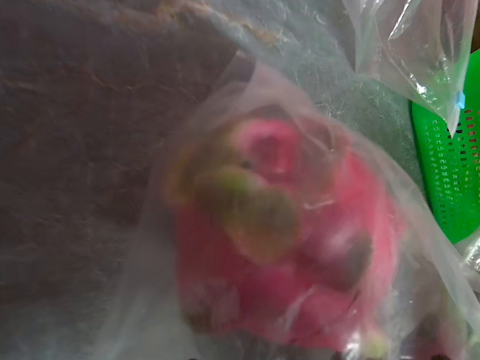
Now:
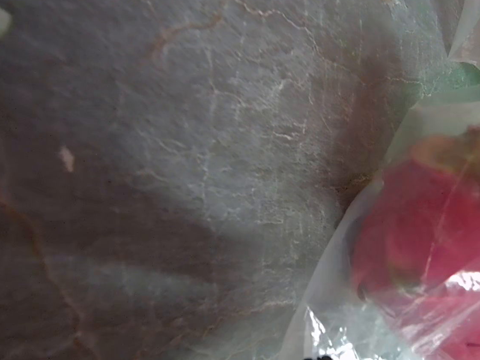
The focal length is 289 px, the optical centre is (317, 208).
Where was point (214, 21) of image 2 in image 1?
[80, 107]
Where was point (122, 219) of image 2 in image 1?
[8, 289]
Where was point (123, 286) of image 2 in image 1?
[17, 343]
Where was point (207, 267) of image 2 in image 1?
[102, 312]
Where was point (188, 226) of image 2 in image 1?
[76, 282]
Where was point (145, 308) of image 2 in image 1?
[42, 358]
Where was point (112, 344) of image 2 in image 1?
out of view
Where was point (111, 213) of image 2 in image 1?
out of view
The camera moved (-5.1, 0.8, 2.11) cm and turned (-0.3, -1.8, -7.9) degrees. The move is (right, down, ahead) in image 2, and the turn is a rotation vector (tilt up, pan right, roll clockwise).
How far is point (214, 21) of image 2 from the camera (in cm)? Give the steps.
Match in image 1: (80, 107)
Lens distortion: small, but non-square pixels can throw off triangulation
Depth by eye: about 9.8 cm
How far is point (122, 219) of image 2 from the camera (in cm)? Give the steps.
Match in image 1: (8, 289)
Lens distortion: small
Without the rotation = (8, 289) rotated by (0.3, 1.8, 7.9) degrees = (19, 244)
Parallax in x = 19 - 122 = -103 px
Pixels from centre = 19 - 317 = -298 px
Depth = (focal length * move right - pixels from centre * move ahead) / parallax = (289 * (-5.1) - (-298) * 2.11) / (-103) = (-1473.9 - (-628.78)) / (-103) = -845.12 / (-103) = 8.2 cm
